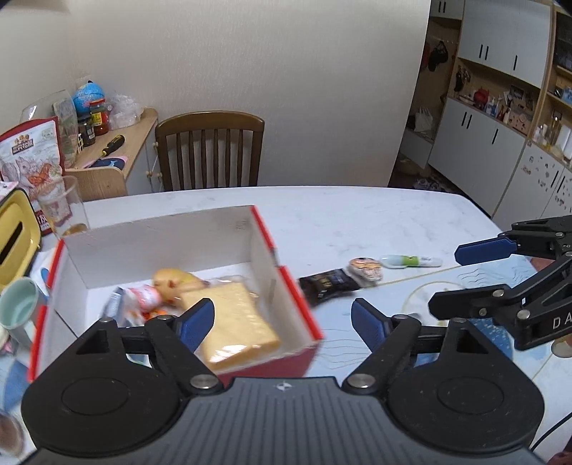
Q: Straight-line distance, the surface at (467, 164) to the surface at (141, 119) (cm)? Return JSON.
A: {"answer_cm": 257.7}
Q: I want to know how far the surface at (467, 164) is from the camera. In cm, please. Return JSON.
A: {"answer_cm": 201.7}
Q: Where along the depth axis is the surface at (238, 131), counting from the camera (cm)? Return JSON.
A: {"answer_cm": 107.4}
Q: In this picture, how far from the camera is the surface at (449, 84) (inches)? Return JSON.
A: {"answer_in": 78.5}
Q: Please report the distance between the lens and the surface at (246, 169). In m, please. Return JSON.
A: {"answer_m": 1.184}
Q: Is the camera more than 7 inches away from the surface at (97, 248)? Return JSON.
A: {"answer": true}
